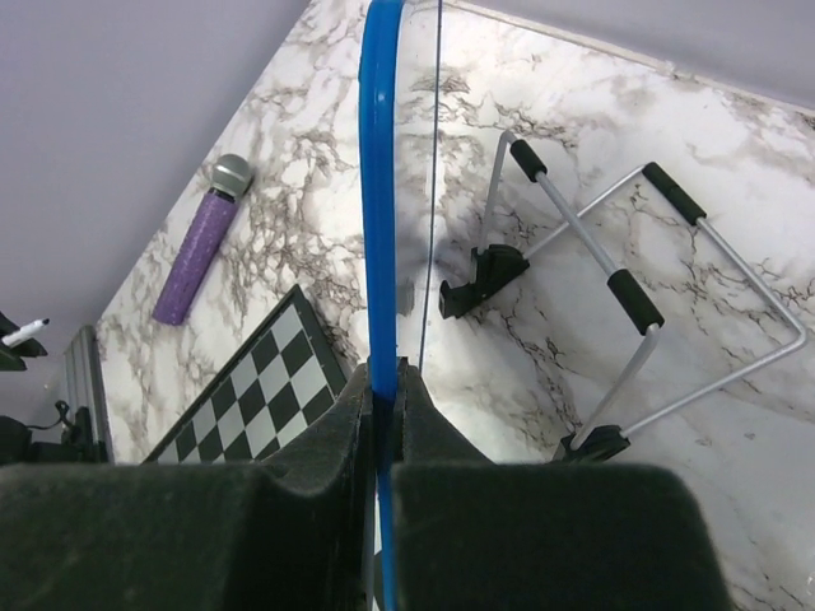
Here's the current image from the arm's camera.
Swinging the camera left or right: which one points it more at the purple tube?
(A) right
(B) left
B
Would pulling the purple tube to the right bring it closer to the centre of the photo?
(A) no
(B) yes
B
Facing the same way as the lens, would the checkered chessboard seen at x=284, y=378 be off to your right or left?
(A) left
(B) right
A
